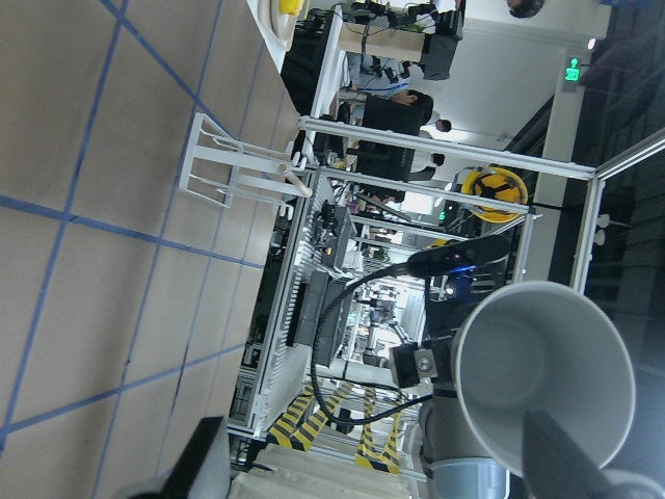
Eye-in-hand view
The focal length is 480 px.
Q1. Which is more close to camera, the spot at pixel (x=550, y=388) or the spot at pixel (x=176, y=108)?
A1. spot at pixel (x=550, y=388)

Q2. Checking: how far is the spot at pixel (x=557, y=394) from my camera right now (metres)? Digits only.
A2. 0.259

Q3. i need the depth for the spot at pixel (x=73, y=339)
Answer in metres. Digits only.
A3. 0.604

Q4. What's the camera depth reading for the spot at pixel (x=64, y=212) (metres)? Digits only.
A4. 0.539

Q5. Between the spot at pixel (x=426, y=449) and the spot at pixel (x=130, y=462), which is nearer the lens?
A5. spot at pixel (x=426, y=449)

Q6. how far is the spot at pixel (x=557, y=394) from the spot at pixel (x=73, y=339) in real life
Answer in metres. Digits only.
A6. 0.567

